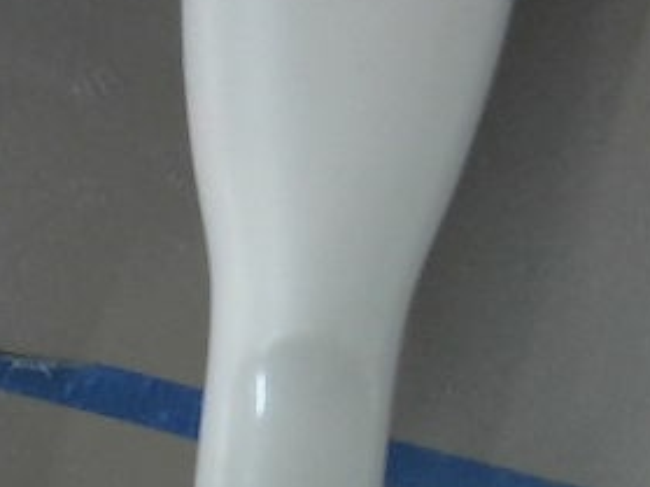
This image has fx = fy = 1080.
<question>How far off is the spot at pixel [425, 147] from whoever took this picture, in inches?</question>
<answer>About 5.4 inches.</answer>
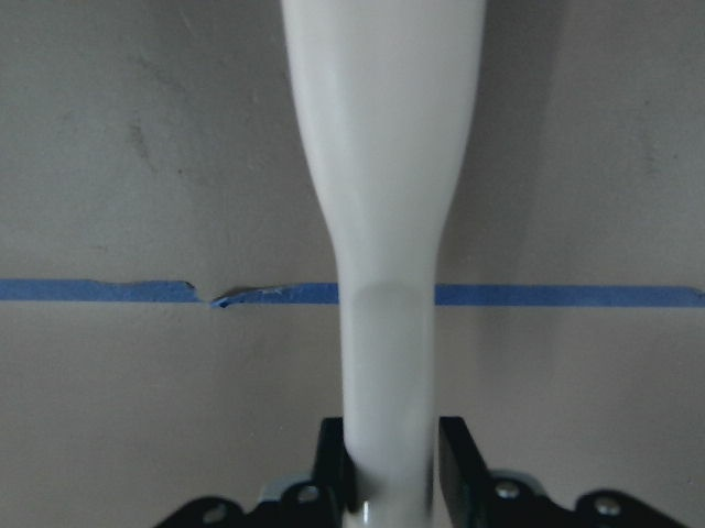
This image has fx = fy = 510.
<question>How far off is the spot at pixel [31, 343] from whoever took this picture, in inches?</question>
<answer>About 8.2 inches.</answer>
